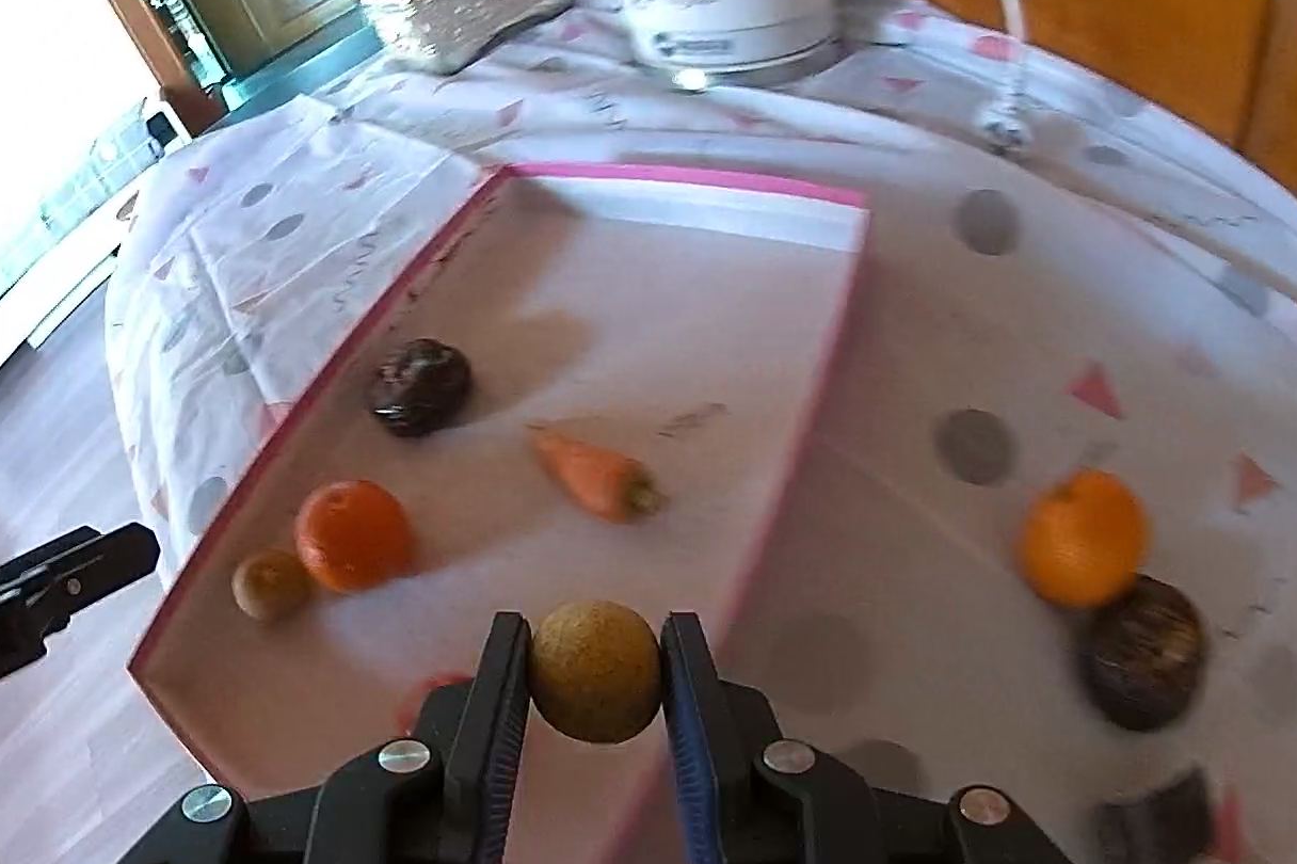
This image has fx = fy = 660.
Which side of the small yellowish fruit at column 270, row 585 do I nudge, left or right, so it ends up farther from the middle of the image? Right
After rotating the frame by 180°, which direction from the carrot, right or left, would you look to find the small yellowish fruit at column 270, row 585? Right
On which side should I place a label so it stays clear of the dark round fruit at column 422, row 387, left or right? Right
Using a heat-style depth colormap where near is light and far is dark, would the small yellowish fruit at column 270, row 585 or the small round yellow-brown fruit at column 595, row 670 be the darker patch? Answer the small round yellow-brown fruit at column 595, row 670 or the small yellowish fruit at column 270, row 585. The small yellowish fruit
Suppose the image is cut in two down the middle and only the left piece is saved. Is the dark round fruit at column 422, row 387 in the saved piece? Yes
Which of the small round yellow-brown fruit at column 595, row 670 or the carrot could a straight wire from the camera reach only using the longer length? The carrot
